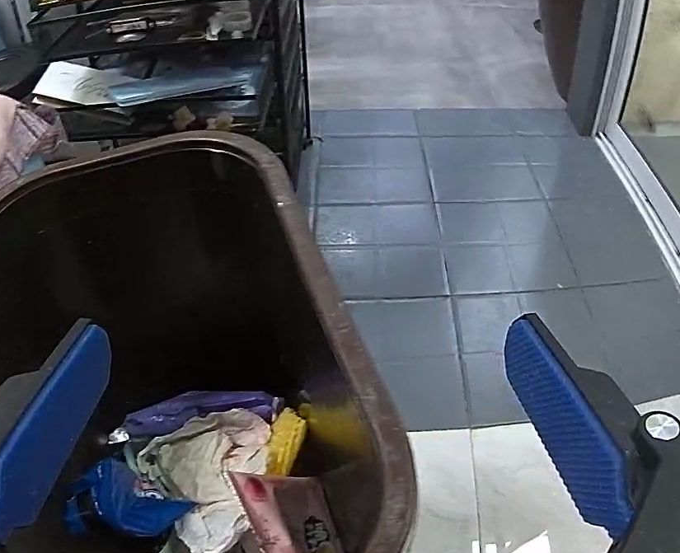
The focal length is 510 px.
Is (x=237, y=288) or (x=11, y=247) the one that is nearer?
(x=11, y=247)

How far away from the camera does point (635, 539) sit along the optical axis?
0.052 m

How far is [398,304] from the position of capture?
105.3 cm

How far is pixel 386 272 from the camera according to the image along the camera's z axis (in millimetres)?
1115

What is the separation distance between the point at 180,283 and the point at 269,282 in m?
0.089

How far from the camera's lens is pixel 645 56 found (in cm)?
114.8

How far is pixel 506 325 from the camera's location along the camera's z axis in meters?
1.006

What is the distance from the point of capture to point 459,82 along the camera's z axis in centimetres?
190.2

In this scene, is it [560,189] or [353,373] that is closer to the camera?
[353,373]

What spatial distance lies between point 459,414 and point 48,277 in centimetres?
74.1

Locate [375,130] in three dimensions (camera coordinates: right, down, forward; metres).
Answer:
(0.113, -0.448, 1.522)

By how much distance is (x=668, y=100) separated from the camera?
1.251 meters

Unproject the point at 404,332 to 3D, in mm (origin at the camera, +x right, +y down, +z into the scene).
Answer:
(128, 113, 1006)

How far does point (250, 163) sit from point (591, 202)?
118.3 cm

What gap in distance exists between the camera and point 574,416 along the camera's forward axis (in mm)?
84

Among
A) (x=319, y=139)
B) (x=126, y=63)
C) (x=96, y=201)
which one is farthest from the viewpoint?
(x=319, y=139)

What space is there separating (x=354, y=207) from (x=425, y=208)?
7.03 inches

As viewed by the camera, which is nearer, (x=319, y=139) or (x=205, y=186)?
(x=205, y=186)

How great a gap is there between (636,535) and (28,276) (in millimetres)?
363

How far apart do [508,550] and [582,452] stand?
2.465 feet

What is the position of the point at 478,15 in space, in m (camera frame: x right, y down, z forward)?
(0.795, -1.410, 2.467)

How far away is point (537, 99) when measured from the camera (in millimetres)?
1786

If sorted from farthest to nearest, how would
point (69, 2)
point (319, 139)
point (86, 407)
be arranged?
1. point (319, 139)
2. point (69, 2)
3. point (86, 407)
